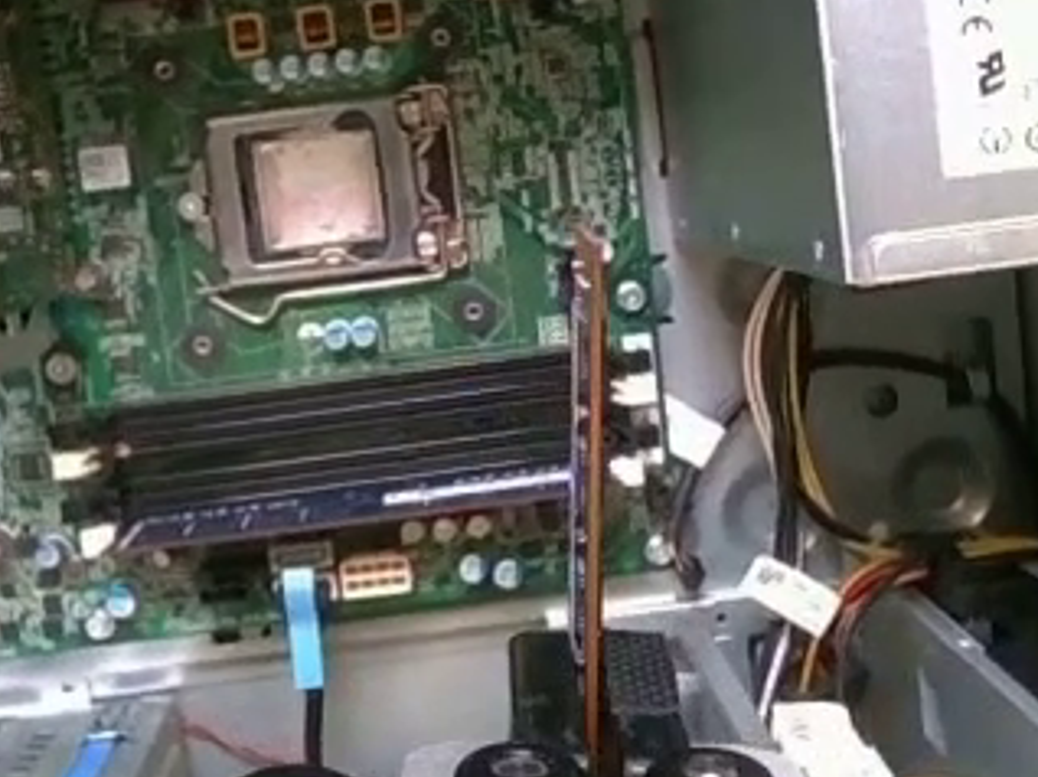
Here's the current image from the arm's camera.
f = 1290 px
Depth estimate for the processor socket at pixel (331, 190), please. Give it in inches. 13.7 in.
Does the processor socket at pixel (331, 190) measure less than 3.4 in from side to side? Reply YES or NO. YES.
